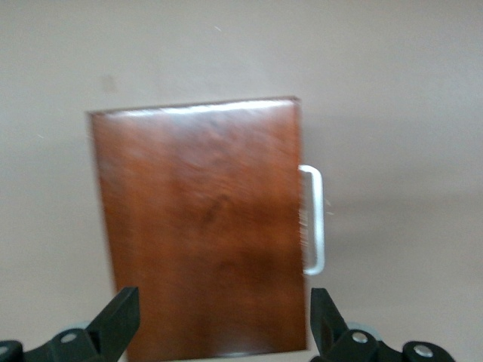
fingertips to the box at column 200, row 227 = 21 centimetres.
